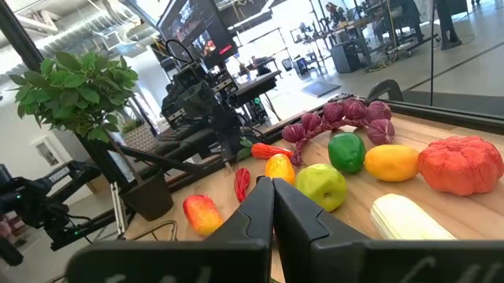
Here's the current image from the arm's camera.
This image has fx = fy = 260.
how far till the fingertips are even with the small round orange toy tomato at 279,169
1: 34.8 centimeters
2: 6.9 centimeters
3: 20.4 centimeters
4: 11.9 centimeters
1: 34.8 centimeters
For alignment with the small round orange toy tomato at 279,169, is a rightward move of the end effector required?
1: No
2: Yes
2: Yes
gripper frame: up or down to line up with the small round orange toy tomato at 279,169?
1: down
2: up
1: down
